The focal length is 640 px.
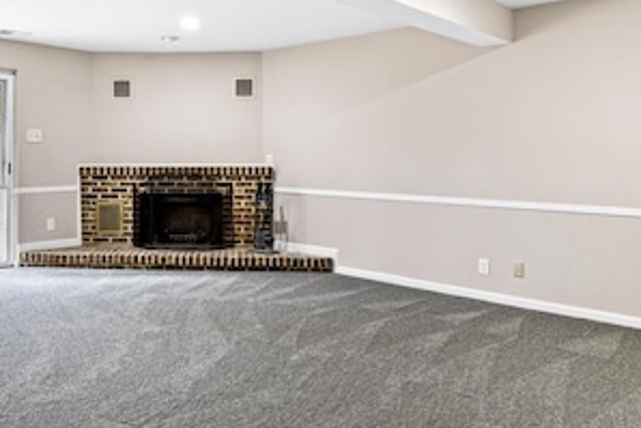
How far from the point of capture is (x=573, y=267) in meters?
5.28

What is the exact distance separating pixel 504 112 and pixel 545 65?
0.47 meters

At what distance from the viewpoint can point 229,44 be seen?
663 cm

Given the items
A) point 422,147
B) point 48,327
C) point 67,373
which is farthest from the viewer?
point 422,147

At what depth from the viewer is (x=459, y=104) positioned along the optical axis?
573 centimetres

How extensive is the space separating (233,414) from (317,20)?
12.2ft

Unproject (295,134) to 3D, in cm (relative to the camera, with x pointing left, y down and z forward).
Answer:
(30, -87, 694)

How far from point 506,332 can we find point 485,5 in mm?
2361

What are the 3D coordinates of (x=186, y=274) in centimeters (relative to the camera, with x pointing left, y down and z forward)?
(134, 59, 623)

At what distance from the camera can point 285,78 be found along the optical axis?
22.9 ft

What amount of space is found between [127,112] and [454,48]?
365 centimetres

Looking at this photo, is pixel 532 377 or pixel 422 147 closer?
pixel 532 377

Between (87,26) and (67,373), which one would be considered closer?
(67,373)

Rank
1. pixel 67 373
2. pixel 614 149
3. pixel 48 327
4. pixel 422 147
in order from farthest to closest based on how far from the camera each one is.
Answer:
pixel 422 147, pixel 614 149, pixel 48 327, pixel 67 373

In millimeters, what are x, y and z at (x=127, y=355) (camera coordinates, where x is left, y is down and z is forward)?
(1163, 850, 3768)

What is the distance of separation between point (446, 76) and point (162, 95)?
126 inches

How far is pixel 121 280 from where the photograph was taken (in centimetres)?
581

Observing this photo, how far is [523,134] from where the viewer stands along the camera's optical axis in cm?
541

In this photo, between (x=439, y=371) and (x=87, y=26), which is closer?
(x=439, y=371)

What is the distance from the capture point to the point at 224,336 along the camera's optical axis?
4267 mm

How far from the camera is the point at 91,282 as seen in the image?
568cm

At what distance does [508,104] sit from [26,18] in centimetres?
411

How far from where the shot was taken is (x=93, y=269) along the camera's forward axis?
20.7 ft
